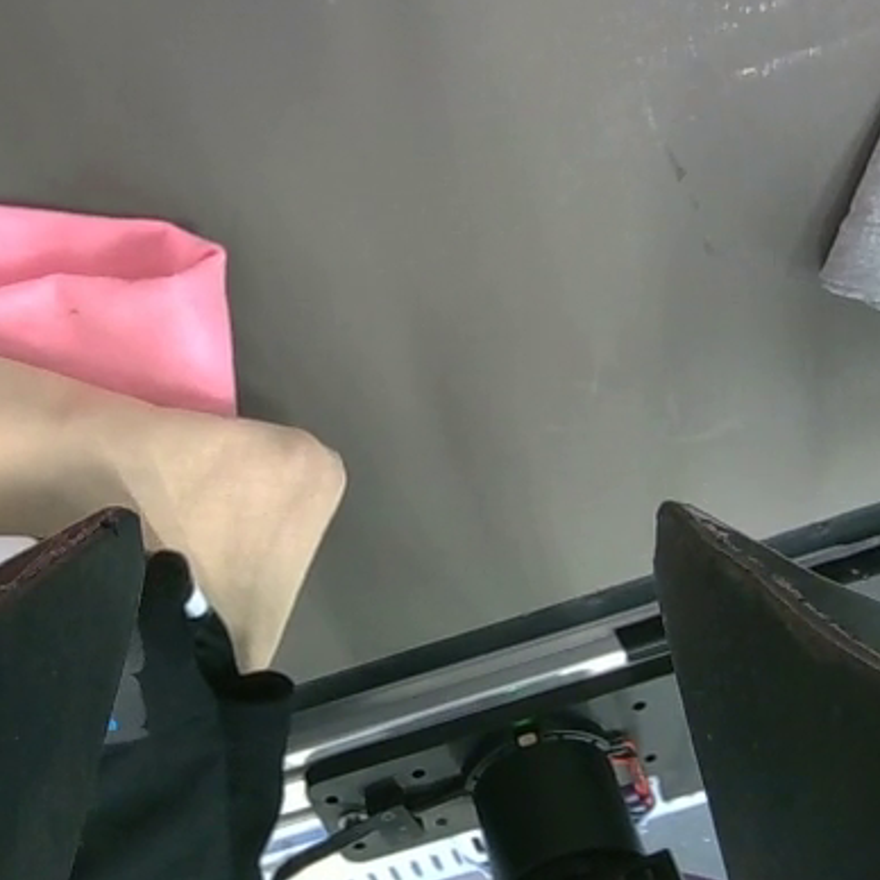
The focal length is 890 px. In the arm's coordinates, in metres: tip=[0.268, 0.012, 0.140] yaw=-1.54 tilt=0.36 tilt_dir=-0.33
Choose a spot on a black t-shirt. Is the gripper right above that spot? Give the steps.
Black t-shirt: at (182, 819)
Spot straight below the gripper: (341, 256)
Error right in the picture ≈ -0.058 m
Error up in the picture ≈ -0.139 m
Picture right, in the arm's axes = (cos(yaw), sin(yaw)) = (cos(-1.54), sin(-1.54)) = (0.031, -1.000)
Picture up, in the arm's axes = (-sin(yaw), cos(yaw)) = (1.000, 0.031)
Move = error right * picture right + error up * picture up = -0.058 * (0.031, -1.000) + (-0.139) * (1.000, 0.031) = (-0.141, 0.054) m
Target = tip + move = (0.268, 0.012) + (-0.141, 0.054) = (0.127, 0.066) m
Length of the move = sqrt((-0.141)^2 + 0.054^2) = 0.151 m
Lined up (within 0.02 m)? 0.151 >= 0.02, so no
